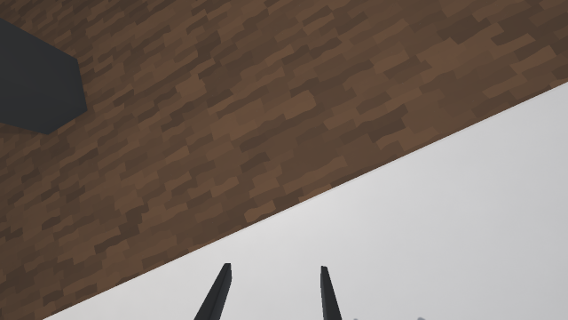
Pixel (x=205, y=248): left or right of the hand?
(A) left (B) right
A
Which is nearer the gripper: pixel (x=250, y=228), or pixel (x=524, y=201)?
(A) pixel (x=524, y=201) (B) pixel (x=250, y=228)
B
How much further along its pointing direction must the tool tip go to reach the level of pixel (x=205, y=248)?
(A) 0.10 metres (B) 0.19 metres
A
